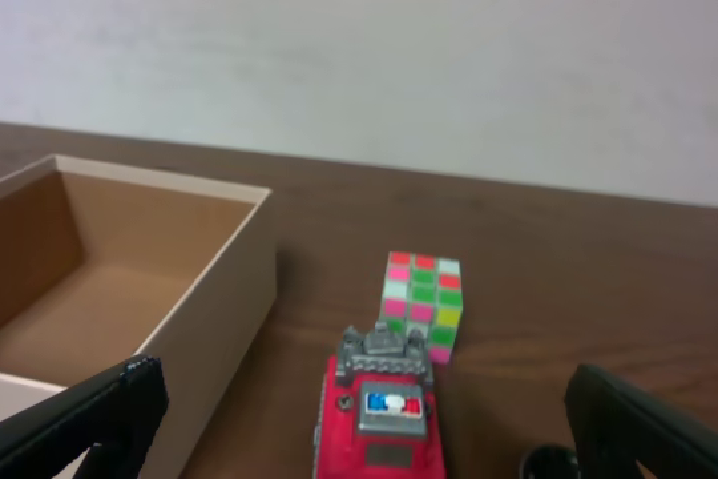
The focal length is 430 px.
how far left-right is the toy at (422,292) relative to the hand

0.041 meters right.

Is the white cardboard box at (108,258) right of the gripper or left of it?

Left.

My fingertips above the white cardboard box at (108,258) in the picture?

No.

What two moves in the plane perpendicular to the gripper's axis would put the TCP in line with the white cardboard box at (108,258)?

0.222 meters left, then 0.101 meters down.

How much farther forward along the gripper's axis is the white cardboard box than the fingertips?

Around 0.259 meters.

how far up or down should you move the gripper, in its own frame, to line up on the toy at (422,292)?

0.087 meters down.

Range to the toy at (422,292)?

Around 0.299 meters.

